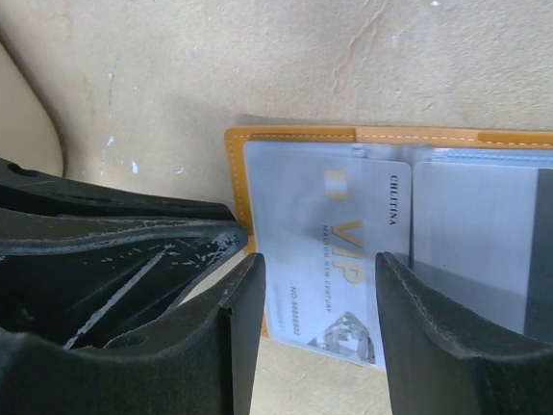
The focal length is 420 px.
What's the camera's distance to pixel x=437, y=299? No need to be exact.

94 millimetres

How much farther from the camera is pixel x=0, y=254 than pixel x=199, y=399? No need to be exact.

48 millimetres

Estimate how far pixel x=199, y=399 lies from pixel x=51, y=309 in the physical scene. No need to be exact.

96 millimetres

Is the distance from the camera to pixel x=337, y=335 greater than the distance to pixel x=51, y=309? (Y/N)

Y

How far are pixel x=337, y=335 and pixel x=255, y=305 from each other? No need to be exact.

62 millimetres

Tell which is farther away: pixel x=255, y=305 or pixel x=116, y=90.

Pixel x=116, y=90

